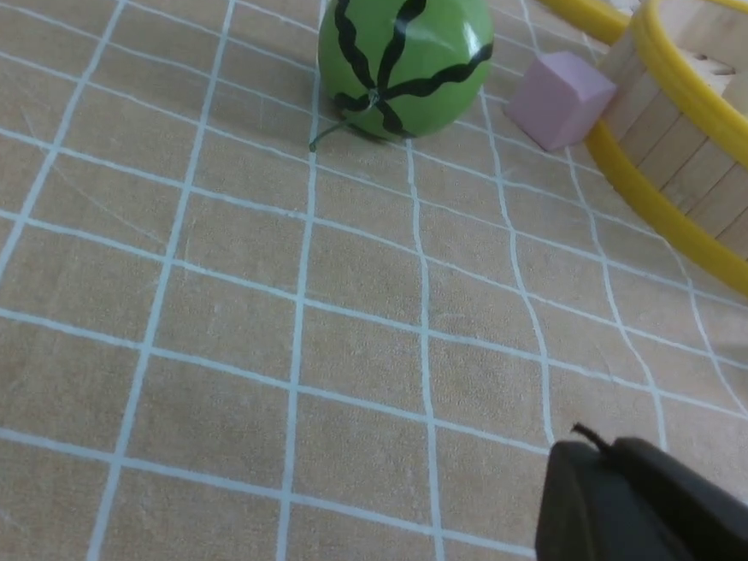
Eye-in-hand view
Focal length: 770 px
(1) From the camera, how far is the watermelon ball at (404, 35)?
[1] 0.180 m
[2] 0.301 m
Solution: [2]
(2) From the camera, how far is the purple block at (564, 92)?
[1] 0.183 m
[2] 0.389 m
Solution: [2]
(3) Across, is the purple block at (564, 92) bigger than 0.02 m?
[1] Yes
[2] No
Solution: [1]
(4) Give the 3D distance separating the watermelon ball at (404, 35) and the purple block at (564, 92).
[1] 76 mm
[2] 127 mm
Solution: [2]
